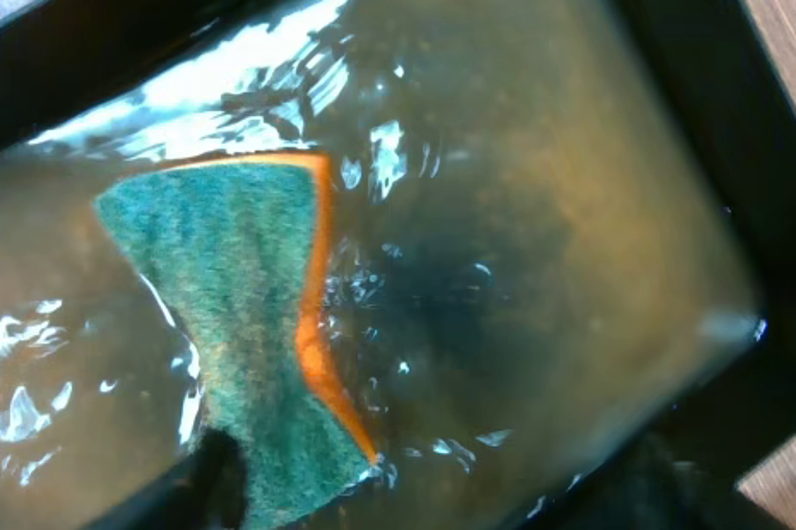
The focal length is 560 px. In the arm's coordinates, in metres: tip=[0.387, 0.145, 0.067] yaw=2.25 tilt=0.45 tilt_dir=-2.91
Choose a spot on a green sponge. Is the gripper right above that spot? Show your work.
Green sponge: at (209, 224)
Spot straight below the gripper: (388, 367)
Offset right in the picture ≈ -0.044 m
Offset up in the picture ≈ 0.042 m
Picture right, in the arm's axes = (cos(yaw), sin(yaw)) = (cos(2.25), sin(2.25)) = (-0.628, 0.778)
Picture up, in the arm's axes = (-sin(yaw), cos(yaw)) = (-0.778, -0.628)
Move = offset right · picture right + offset up · picture up = -0.044 · (-0.628, 0.778) + 0.042 · (-0.778, -0.628) = (-0.005, -0.061) m
Target = tip + move = (0.387, 0.145) + (-0.005, -0.061) = (0.382, 0.084) m
Distance to move = √((-0.005)² + (-0.061)²) = 0.061 m
Lined up (within 0.02 m)? 0.061 ≥ 0.02, so no
